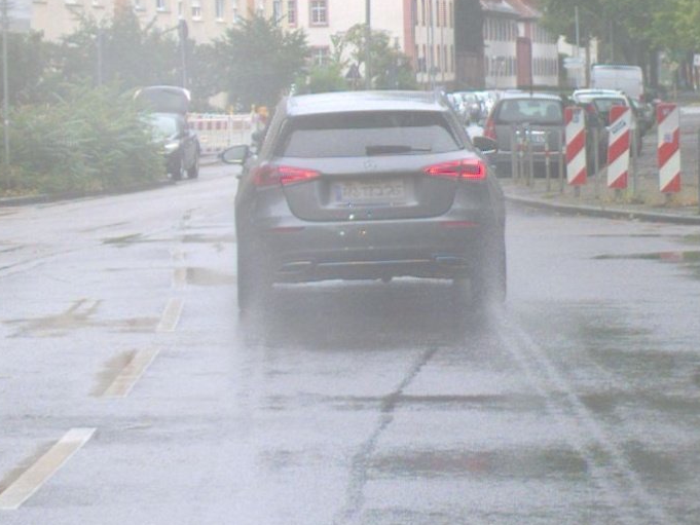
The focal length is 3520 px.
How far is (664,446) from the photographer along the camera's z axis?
43.2m

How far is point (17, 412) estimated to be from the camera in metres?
17.2

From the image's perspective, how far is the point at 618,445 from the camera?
4614 centimetres

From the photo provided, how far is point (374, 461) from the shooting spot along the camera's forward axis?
22.2 metres

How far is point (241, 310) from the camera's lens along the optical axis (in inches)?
881

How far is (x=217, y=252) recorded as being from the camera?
72.9 ft

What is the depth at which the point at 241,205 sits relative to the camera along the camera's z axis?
22.3m

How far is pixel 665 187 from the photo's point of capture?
4283 cm

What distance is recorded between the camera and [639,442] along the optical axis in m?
37.4
